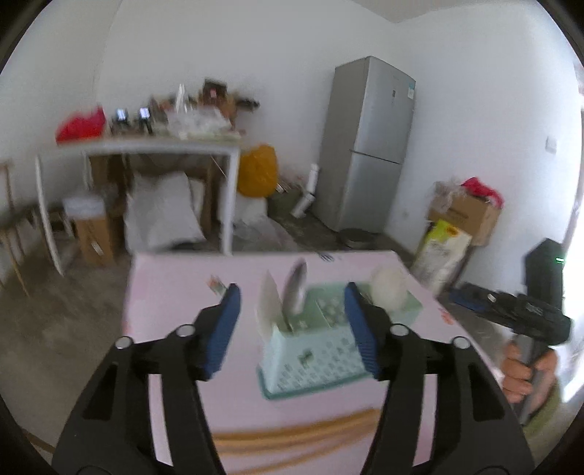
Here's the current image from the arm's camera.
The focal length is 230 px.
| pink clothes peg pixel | Not in the image. |
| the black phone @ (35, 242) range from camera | Not in this picture. |
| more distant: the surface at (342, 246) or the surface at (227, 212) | The surface at (342, 246). |
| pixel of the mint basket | (314, 351) |
